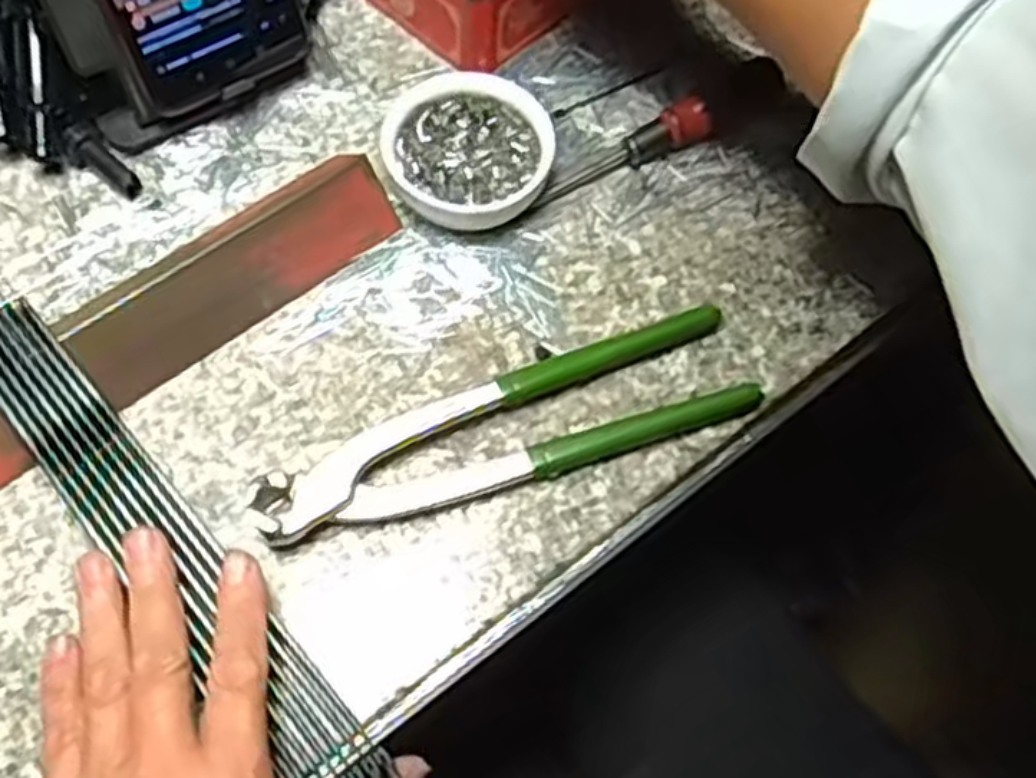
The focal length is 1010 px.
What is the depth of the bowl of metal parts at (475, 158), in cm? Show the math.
Opposite edges: (376, 148), (557, 148)
True span ≈ 7.8 cm
Span in the image = 557 - 376 = 181 px
Depth = focal length * true span / span in the image = 1010 * 7.8 / 181 = 43.5 cm
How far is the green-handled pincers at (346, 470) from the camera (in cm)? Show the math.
Opposite edges: (248, 514), (714, 330)
True span ≈ 19.4 cm
Span in the image = sqrt((714 - 248)^2 + (514 - 330)^2) = 501 px
Depth = focal length * true span / span in the image = 1010 * 19.4 / 501 = 39.1 cm
